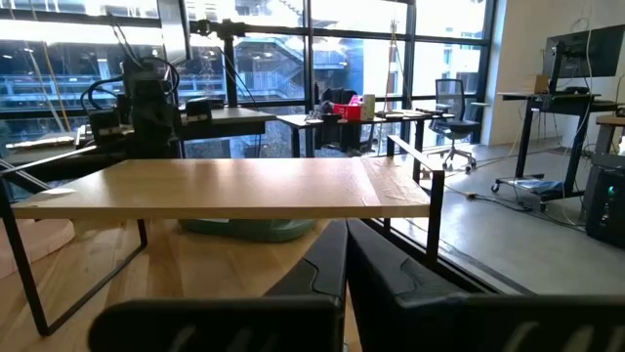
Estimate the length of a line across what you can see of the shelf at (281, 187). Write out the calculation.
Actual span ≈ 38.0 cm
Endpoints: (73, 188), (419, 187)
Span in pixels = √((419 - 73)² + (188 - 187)²) = 346 px
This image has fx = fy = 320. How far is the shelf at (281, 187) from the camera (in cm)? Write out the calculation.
Depth = focal length · actual span / span in pixels = 320 · 38.0 / 346 = 35.1 cm
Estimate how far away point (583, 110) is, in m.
2.63
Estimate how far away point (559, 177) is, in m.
3.28
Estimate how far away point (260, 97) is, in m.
3.68
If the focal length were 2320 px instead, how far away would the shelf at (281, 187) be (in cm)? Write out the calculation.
Depth = focal length · actual span / span in pixels = 2320 · 38.0 / 346 = 254.8 cm
